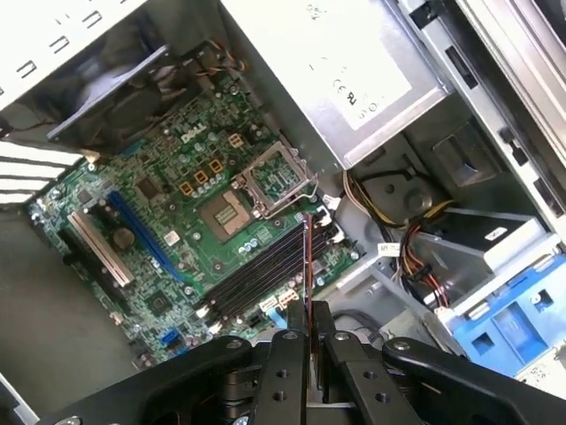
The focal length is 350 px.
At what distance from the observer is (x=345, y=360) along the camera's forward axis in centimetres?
9.9

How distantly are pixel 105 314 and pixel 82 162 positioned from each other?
15.5 cm

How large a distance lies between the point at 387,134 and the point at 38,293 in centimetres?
31.2

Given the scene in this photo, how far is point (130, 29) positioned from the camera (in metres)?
0.199

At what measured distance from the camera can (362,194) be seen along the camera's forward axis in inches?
13.80

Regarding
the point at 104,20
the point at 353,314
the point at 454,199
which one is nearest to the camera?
the point at 104,20

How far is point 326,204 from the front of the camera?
0.361 metres

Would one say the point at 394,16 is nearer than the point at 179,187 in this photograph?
Yes

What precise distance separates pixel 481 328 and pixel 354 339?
132 mm

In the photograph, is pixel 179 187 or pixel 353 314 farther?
pixel 353 314

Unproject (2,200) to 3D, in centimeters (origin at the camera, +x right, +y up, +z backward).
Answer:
(-25.5, 1.5, -31.2)

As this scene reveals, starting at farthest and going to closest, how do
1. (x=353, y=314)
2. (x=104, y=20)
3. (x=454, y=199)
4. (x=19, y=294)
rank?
(x=353, y=314) → (x=454, y=199) → (x=19, y=294) → (x=104, y=20)

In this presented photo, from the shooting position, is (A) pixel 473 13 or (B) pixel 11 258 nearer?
(A) pixel 473 13

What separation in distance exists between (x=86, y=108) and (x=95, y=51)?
0.105 ft

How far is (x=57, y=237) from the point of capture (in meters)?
0.349

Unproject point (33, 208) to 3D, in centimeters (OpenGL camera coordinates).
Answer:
(-25.1, 0.8, -34.6)

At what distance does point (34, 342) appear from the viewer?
0.266 meters

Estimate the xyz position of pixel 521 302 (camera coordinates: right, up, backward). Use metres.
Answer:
(0.141, -0.051, -0.206)

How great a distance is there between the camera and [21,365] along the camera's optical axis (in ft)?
0.808

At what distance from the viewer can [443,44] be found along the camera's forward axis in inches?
7.67

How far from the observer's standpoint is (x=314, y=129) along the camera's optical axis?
209 millimetres

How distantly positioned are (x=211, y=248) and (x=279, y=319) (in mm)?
98

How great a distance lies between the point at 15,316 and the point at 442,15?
35.9 centimetres
